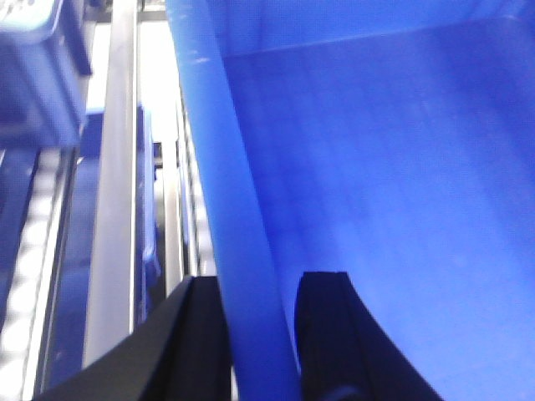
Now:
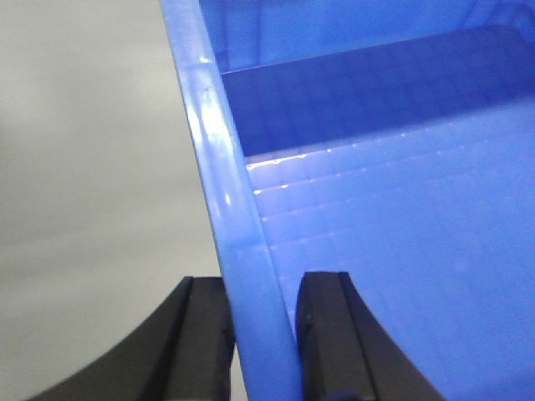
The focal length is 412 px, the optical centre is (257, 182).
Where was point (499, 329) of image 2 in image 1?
[524, 301]
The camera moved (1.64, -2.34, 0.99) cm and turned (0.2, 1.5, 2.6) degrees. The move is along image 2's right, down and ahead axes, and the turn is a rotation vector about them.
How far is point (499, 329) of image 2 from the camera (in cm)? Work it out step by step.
In image 1: (524, 301)
Lens distortion: small
With the camera's turn undone = (524, 301) rotated by (-0.2, -1.5, -2.6) degrees = (514, 289)
Shift in y = 289 - 329 = -40 px
Pixels from centre = 289 - 182 = 107 px
Depth = (focal length · move down - pixels from centre · move ahead) / shift = (412 · (-2.34) - 107 · 0.99) / (-40) = (-964.08 - 105.93) / (-40) = -1070.01 / (-40) = 26.8 cm
